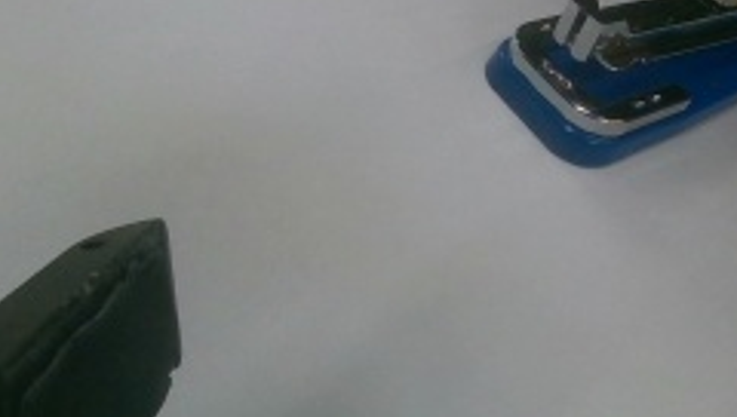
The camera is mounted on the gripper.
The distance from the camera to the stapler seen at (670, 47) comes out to 22.0 cm.
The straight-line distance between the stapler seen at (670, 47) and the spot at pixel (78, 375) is 21.1 cm.
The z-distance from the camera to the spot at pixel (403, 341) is 16.3 cm.
